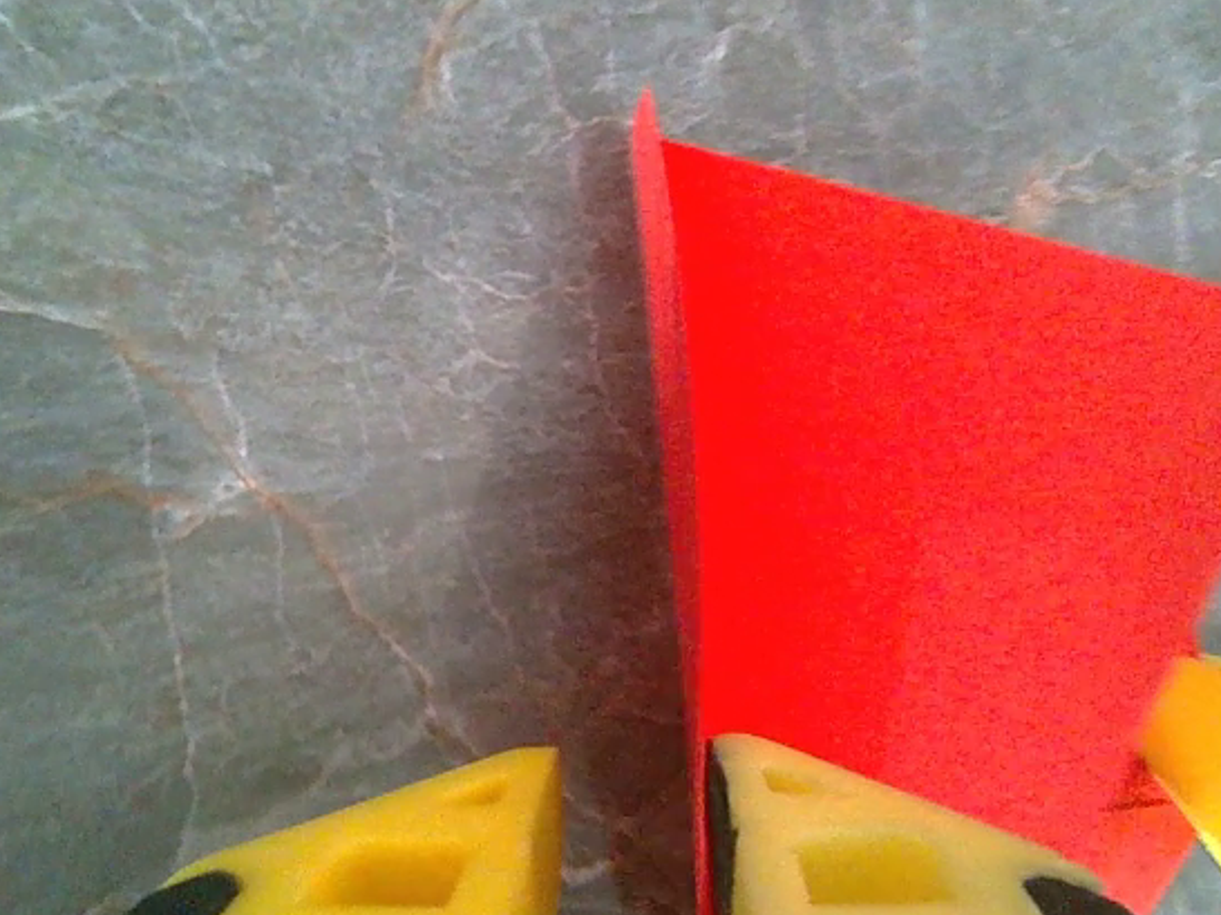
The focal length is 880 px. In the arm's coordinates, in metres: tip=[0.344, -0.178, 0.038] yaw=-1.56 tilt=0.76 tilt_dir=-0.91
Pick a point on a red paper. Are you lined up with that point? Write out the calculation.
Red paper: at (969, 450)
Where the gripper would land if lowered vertically: (518, 724)
Offset right in the picture: about 0.084 m
Offset up in the picture: about 0.034 m
Picture right, in the arm's axes = (cos(yaw), sin(yaw)) = (cos(-1.56), sin(-1.56)) = (0.011, -1.000)
Picture up, in the arm's axes = (-sin(yaw), cos(yaw)) = (1.000, 0.011)
Move = offset right * picture right + offset up * picture up = 0.084 * (0.011, -1.000) + 0.034 * (1.000, 0.011) = (0.035, -0.084) m
Target = tip + move = (0.344, -0.178) + (0.035, -0.084) = (0.379, -0.262) m
Distance to move = sqrt(0.035^2 + (-0.084)^2) = 0.091 m
Lined up (within 0.02 m)? 0.091 >= 0.02, so no
